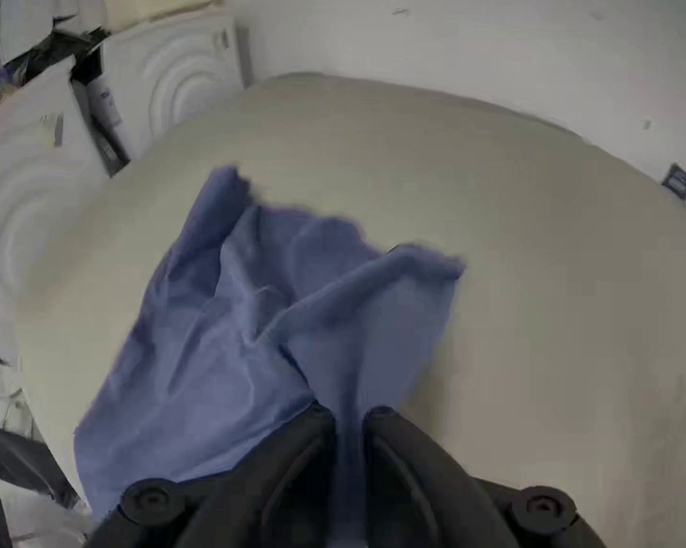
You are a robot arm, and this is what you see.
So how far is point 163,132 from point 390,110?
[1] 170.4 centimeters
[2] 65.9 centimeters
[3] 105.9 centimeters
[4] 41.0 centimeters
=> [2] 65.9 centimeters
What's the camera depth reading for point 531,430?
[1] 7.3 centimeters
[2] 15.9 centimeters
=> [2] 15.9 centimeters
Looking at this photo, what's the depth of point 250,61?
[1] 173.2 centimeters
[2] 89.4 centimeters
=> [2] 89.4 centimeters
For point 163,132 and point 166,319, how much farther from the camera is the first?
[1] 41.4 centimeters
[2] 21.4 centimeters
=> [1] 41.4 centimeters
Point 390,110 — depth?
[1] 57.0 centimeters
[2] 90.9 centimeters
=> [1] 57.0 centimeters
